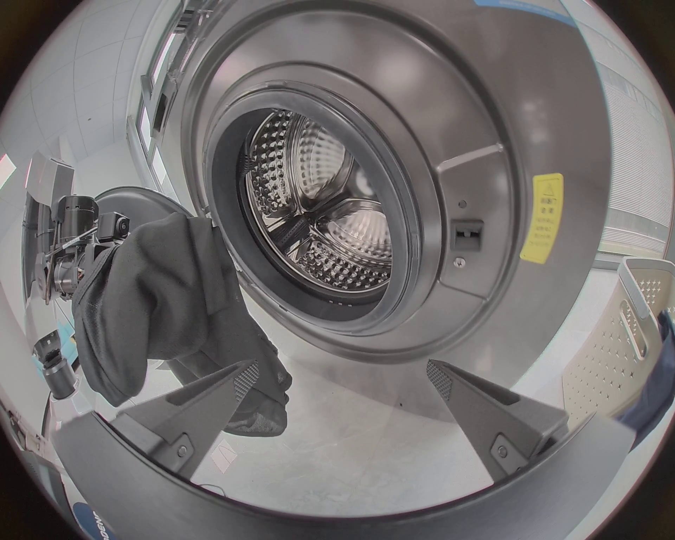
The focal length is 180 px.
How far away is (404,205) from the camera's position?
0.116 meters

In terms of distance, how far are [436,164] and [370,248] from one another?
0.418 meters

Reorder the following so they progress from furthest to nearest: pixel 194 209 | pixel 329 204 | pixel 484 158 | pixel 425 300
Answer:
pixel 329 204 > pixel 194 209 > pixel 425 300 > pixel 484 158

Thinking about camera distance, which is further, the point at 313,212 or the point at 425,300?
the point at 313,212

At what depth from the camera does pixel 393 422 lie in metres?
0.356

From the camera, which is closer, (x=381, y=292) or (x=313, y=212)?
(x=381, y=292)

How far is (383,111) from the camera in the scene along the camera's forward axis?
8.8 centimetres

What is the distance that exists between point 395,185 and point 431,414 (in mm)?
461

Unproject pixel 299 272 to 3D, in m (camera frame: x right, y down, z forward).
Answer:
(-0.081, 0.004, 0.376)

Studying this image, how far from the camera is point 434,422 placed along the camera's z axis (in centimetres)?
32.2

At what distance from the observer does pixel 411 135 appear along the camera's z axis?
90 mm

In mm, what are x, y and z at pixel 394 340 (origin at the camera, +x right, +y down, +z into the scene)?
(74, 91, 222)

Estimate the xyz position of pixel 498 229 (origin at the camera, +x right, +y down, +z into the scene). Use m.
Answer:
(0.099, -0.026, 0.089)

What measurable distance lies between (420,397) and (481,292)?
27.5cm

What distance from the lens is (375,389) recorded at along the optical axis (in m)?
0.363

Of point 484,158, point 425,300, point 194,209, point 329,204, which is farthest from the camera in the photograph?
point 329,204

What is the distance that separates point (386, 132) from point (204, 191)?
1.011 feet

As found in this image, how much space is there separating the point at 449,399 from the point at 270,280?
0.330 metres

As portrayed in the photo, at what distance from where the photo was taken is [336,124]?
101mm

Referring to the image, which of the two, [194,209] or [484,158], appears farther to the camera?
[194,209]

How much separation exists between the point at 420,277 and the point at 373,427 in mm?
437

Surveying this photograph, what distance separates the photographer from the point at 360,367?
0.314 m

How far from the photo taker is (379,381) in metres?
0.315
